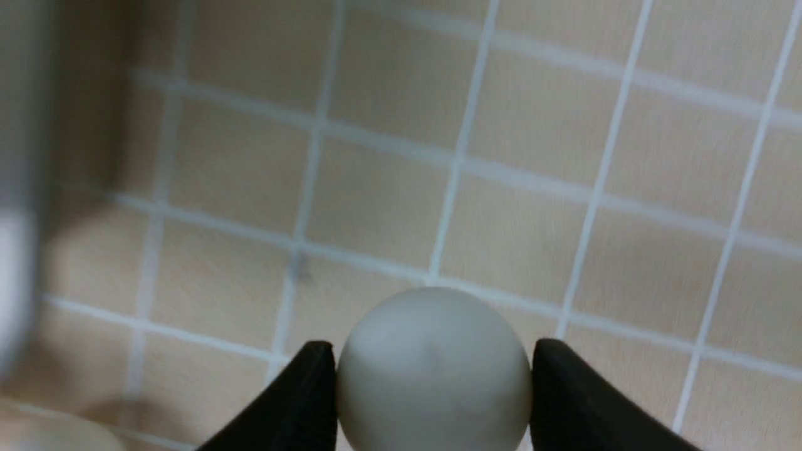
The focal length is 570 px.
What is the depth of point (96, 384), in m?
0.212
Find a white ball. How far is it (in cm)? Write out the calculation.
Pixel: (433, 370)
Edges: (338, 369), (529, 369)
Size in the image = 529 − 338 = 191 px
True size ≈ 3.7 cm
Distance = focal length × true size / size in the image = 570 × 3.7 / 191 = 11.0 cm
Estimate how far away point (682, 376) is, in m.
0.205
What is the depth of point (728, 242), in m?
0.199
